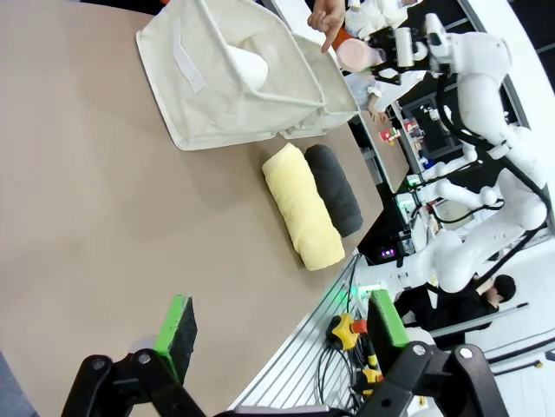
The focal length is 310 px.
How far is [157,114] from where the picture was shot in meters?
0.399

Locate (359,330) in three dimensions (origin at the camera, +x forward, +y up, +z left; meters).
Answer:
(0.803, -0.320, -0.227)

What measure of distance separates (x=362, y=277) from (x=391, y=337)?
1.019 meters

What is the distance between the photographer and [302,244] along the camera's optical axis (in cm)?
53.8

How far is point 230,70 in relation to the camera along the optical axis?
0.341 m

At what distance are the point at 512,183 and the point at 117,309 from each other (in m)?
0.893

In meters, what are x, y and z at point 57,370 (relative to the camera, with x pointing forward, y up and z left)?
(0.201, -0.136, 0.190)

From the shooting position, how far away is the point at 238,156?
0.518m

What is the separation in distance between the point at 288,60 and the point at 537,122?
3.982m

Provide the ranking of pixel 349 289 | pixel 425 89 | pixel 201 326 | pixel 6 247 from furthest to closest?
pixel 425 89 → pixel 349 289 → pixel 201 326 → pixel 6 247

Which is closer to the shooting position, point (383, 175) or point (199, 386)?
point (199, 386)

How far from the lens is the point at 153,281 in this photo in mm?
319

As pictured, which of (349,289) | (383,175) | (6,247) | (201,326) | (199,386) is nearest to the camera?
(6,247)

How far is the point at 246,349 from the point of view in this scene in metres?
0.390

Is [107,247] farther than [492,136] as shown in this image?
No

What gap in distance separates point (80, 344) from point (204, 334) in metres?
0.152

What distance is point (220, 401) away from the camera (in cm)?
32.5

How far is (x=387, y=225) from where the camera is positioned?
2005mm

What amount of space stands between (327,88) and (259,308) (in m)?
0.679

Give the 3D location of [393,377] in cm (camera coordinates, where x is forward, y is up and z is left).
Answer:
(8.1, -4.9, -3.5)

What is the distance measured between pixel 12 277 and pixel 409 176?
2716mm

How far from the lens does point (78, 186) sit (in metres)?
0.278

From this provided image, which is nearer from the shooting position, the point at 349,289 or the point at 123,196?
the point at 123,196
